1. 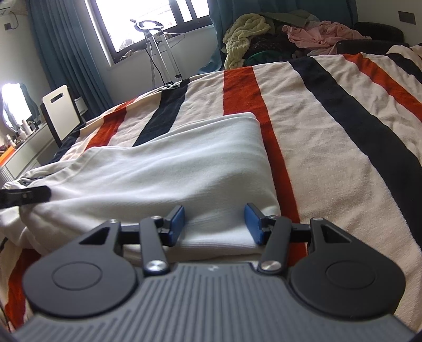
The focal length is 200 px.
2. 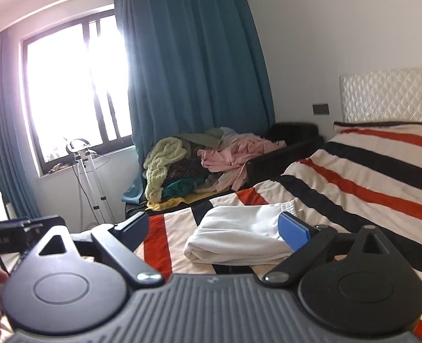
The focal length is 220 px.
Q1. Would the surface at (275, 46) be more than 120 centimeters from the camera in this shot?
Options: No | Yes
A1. Yes

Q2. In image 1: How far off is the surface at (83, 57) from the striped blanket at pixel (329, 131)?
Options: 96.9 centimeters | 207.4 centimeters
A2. 207.4 centimeters

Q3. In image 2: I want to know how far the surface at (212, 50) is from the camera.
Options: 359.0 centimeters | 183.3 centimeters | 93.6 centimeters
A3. 183.3 centimeters

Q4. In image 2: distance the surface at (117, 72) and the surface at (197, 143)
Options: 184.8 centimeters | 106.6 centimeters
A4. 106.6 centimeters

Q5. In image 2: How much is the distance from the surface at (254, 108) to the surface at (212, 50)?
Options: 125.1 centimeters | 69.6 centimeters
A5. 69.6 centimeters

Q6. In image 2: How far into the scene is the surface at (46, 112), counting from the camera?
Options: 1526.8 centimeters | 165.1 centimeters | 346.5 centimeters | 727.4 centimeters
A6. 165.1 centimeters

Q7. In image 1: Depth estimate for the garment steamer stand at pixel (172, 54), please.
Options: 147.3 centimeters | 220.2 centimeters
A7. 147.3 centimeters

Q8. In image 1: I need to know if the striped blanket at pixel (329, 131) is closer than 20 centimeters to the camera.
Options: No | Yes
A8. No

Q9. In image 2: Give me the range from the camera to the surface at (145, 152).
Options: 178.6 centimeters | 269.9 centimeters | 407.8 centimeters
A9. 178.6 centimeters

